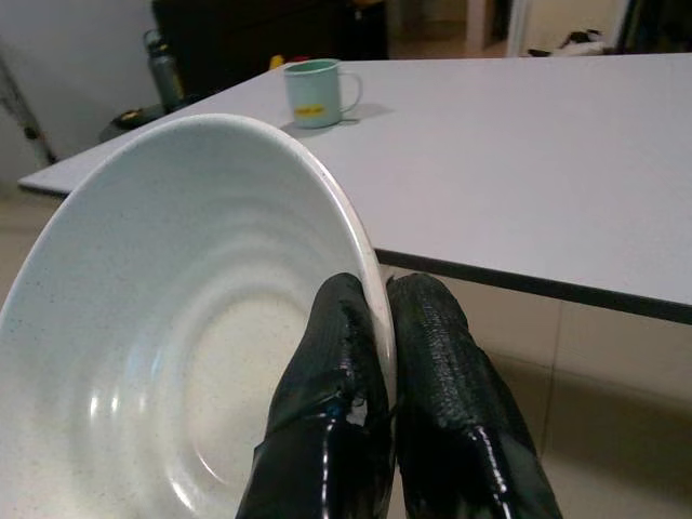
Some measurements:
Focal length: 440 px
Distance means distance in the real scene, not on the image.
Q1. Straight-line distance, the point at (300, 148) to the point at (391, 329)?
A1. Approximately 4.8 centimeters

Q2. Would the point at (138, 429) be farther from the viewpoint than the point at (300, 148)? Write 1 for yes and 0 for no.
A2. 1

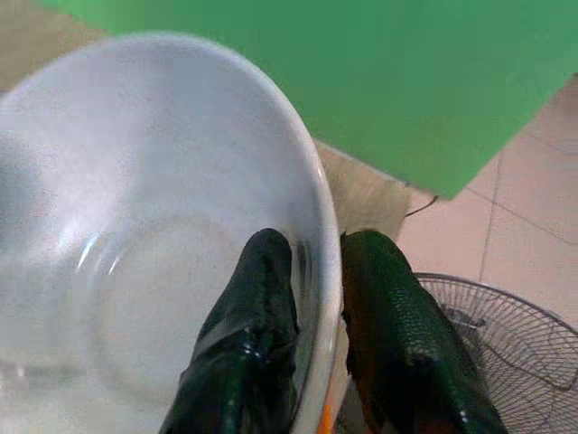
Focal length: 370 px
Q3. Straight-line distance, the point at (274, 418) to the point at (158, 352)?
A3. Approximately 8.0 centimeters

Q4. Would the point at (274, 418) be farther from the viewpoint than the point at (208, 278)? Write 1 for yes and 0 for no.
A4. 0

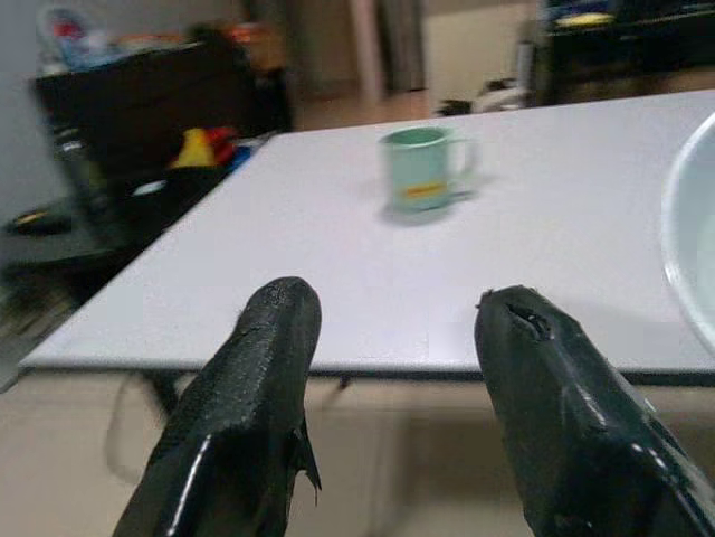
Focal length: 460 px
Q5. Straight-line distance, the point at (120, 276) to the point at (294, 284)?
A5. Approximately 46.1 centimeters

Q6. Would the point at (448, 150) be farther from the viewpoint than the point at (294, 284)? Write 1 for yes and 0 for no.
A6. 1

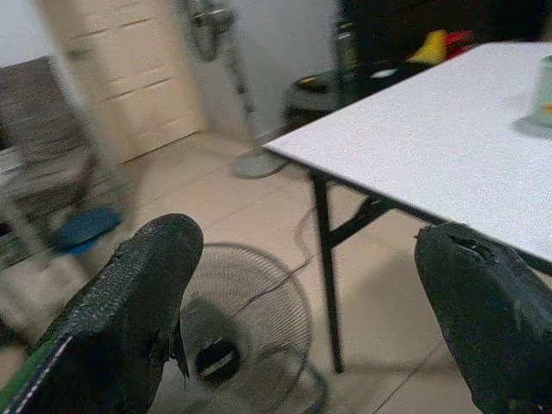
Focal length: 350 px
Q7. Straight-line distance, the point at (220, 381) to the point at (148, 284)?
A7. Approximately 67.9 centimeters

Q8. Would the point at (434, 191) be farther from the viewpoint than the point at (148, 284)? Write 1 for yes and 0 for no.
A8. 1

